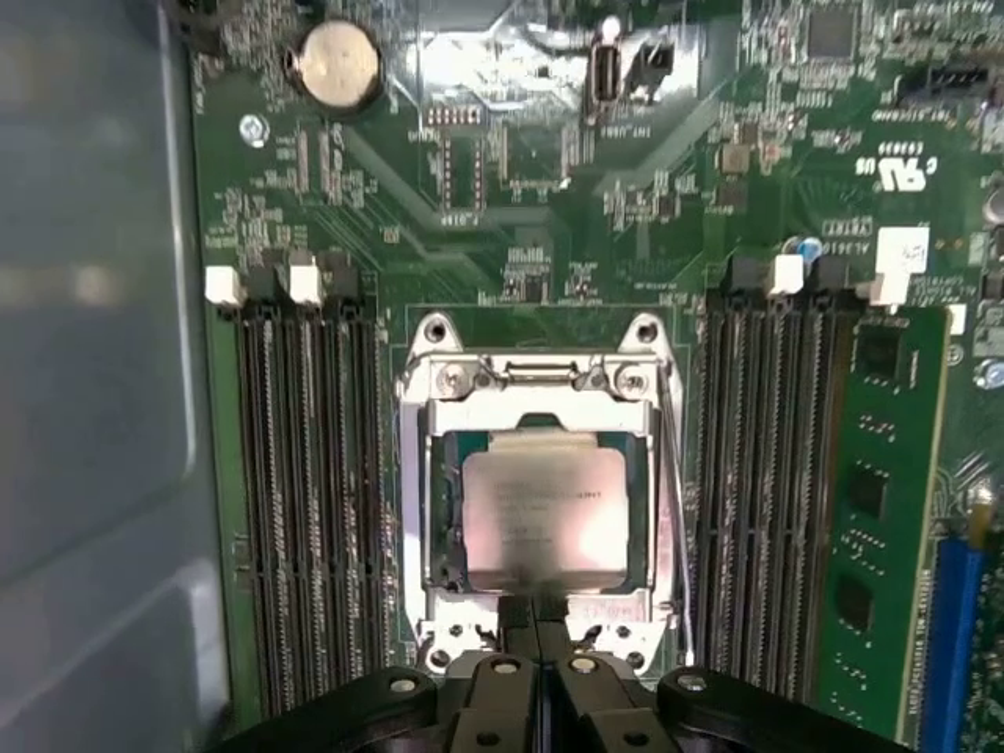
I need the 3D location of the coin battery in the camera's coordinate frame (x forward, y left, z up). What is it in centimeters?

(15.2, 4.0, 7.8)

